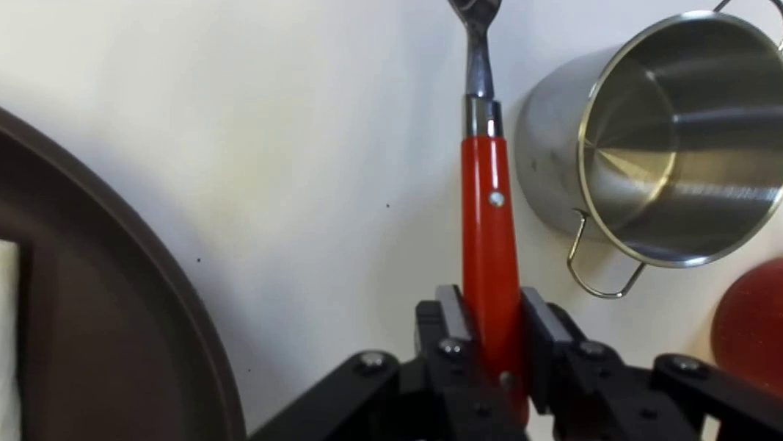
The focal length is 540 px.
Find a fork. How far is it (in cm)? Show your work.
Position in the image: (485, 213)
Endpoints: (461, 213), (512, 209)
Apparent span = sqrt((512 - 461)^2 + (213 - 209)^2) = 51 px
Actual span: about 1.6 cm
Depth = focal length * actual span / apparent span = 540 * 1.6 / 51 = 16.9 cm
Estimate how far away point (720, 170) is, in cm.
23.9
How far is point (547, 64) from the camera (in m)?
0.257
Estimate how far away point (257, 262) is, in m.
0.252
